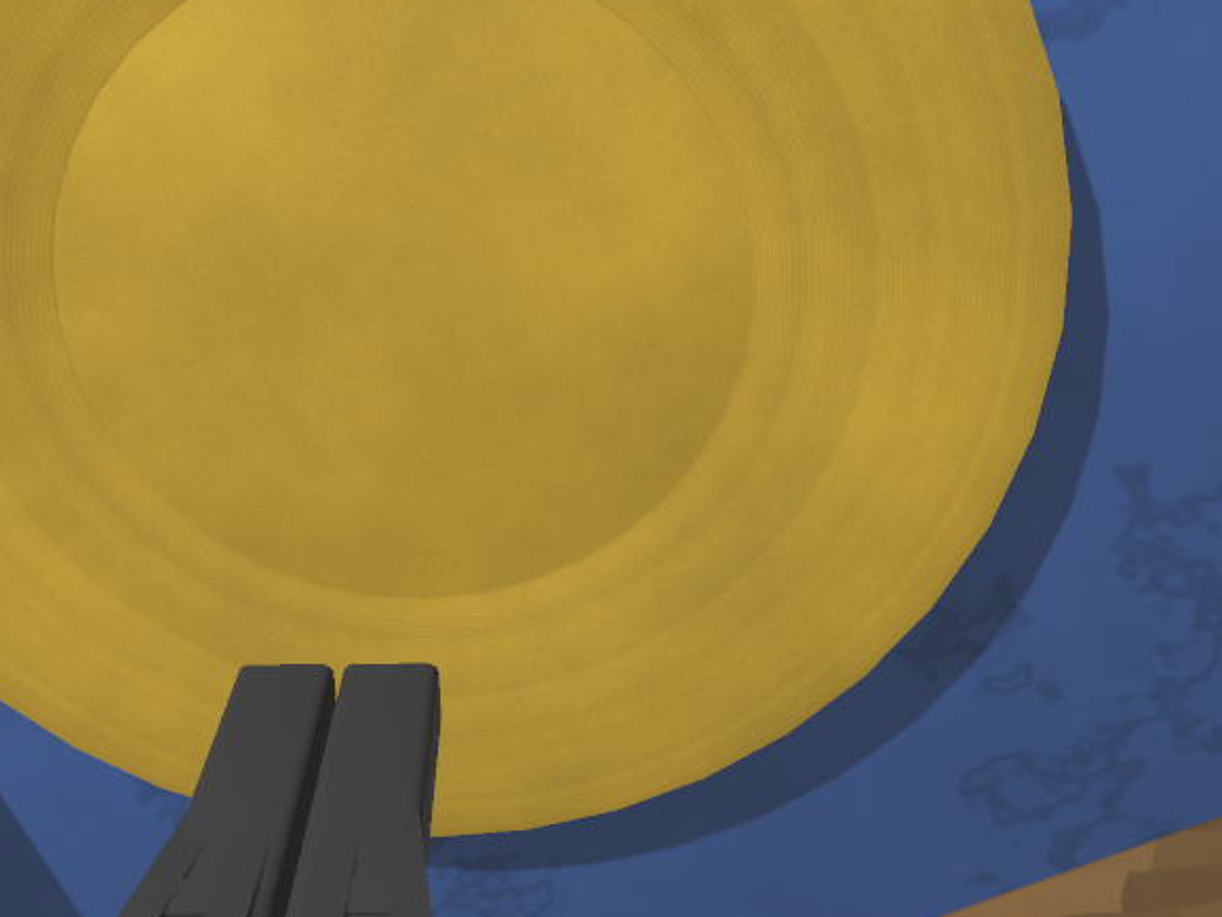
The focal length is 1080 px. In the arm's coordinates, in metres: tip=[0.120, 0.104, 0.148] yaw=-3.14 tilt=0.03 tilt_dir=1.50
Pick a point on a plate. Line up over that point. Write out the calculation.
Plate: pixel (401, 249)
Going straight down, the gripper lands at: (431, 288)
Error right in the picture ≈ -0.005 m
Error up in the picture ≈ 0.008 m
Picture right, in the arm's axes = (cos(yaw), sin(yaw)) = (cos(-3.14), sin(-3.14)) = (-1.000, -0.002)
Picture up, in the arm's axes = (-sin(yaw), cos(yaw)) = (0.002, -1.000)
Move = error right × picture right + error up × picture up = -0.005 × (-1.000, -0.002) + 0.008 × (0.002, -1.000) = (0.005, -0.008) m
Goal = tip + move = (0.120, 0.104) + (0.005, -0.008) = (0.125, 0.096) m
Length of the move = √(0.005² + (-0.008)²) = 0.009 m
Lined up before the move (within 0.02 m)? 0.009 < 0.02, so yes
